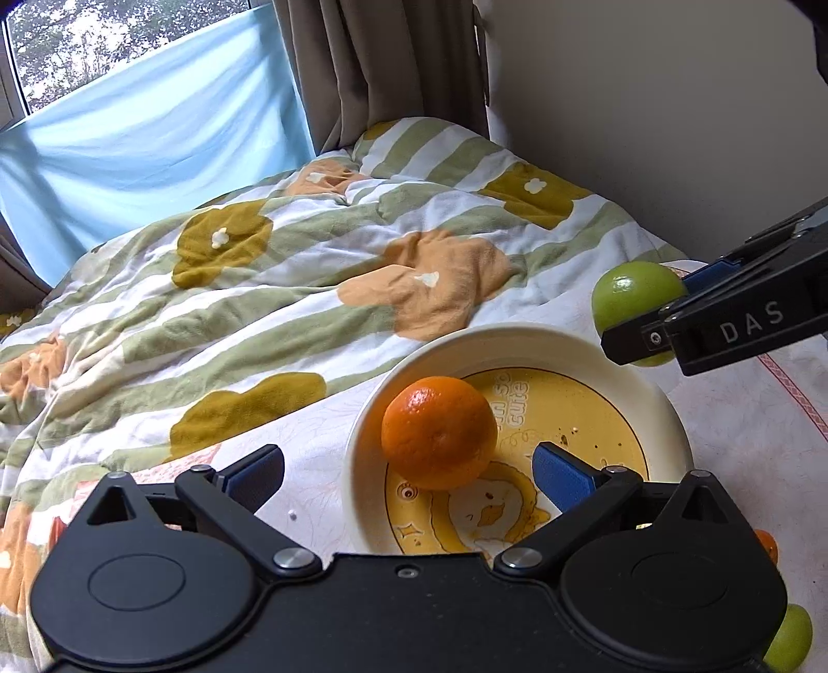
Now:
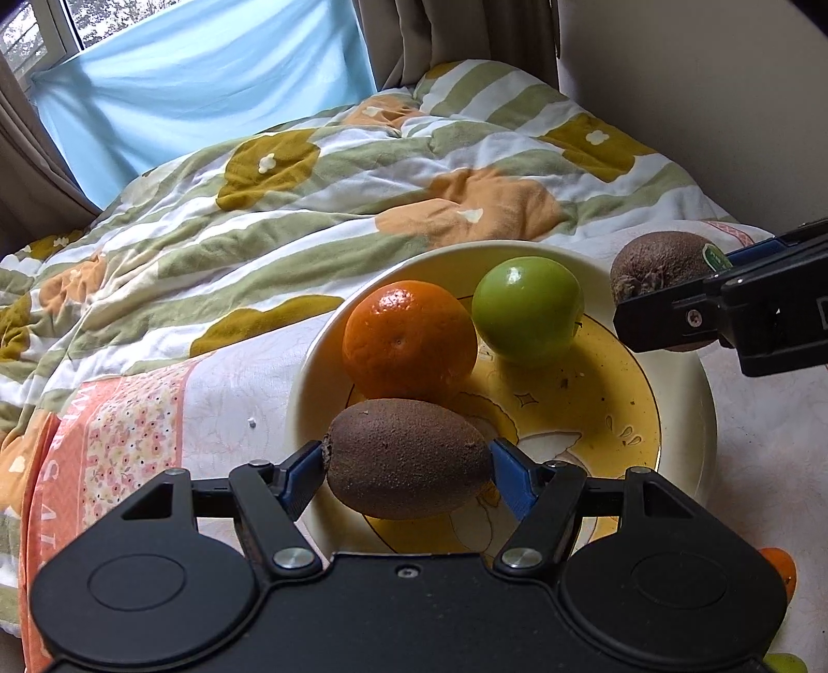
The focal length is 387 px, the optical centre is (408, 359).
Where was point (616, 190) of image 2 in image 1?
[558, 236]
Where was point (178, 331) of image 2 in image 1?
[154, 416]
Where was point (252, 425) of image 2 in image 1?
[293, 517]
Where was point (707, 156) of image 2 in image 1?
[638, 186]
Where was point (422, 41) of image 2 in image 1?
[359, 102]
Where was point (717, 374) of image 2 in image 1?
[683, 405]
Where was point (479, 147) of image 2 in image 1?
[426, 209]
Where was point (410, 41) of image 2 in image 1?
[348, 102]
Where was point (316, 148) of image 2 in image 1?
[268, 221]
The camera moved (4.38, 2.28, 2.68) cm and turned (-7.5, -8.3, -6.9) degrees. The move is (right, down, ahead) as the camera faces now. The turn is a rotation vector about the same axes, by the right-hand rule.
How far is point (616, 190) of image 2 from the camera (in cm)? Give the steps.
Same point in image 1: (558, 236)
Lens distortion: too large to triangulate
Depth ≈ 55.1 cm
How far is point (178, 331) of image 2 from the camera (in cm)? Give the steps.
Same point in image 1: (154, 416)
Lens distortion: too large to triangulate
Depth ≈ 55.9 cm
